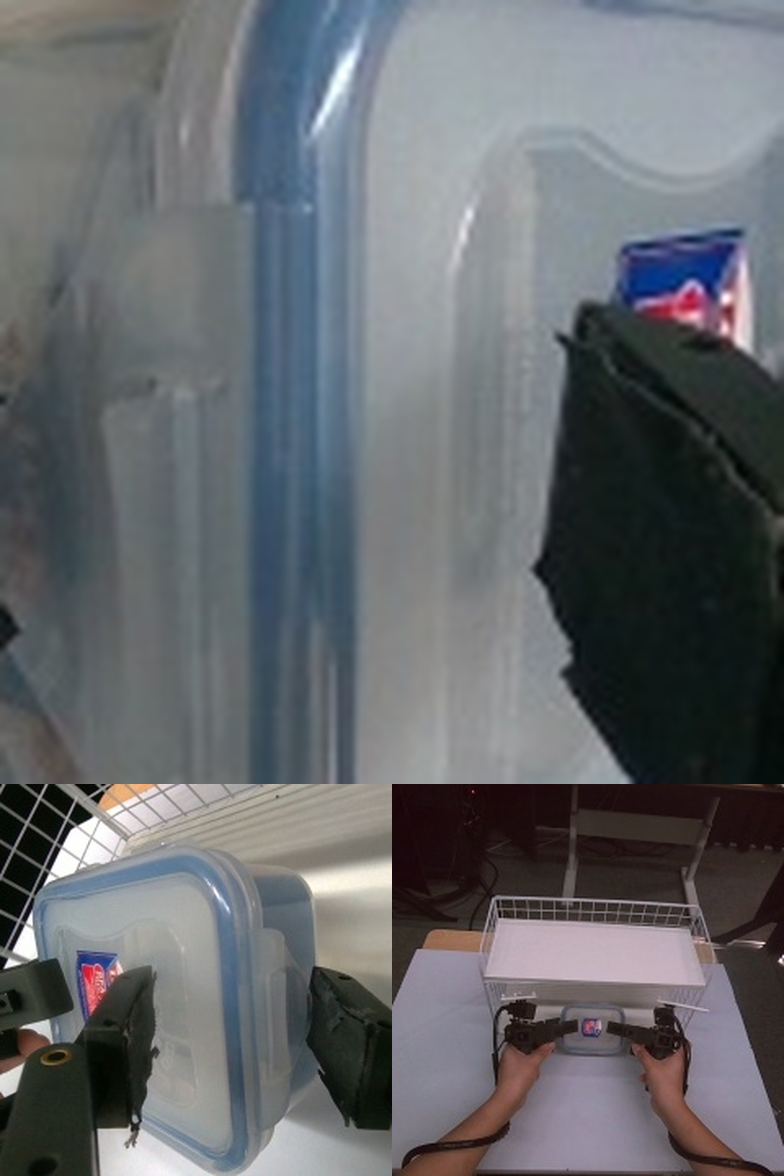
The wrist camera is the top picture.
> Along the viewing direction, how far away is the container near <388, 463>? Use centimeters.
Close to 9 cm.
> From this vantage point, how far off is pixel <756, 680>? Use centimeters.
It's 8 cm away.
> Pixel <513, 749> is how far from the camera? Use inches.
About 5 in.
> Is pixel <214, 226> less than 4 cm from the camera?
No.
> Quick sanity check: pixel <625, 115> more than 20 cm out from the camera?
No.
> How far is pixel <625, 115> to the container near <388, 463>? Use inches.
roughly 2 in
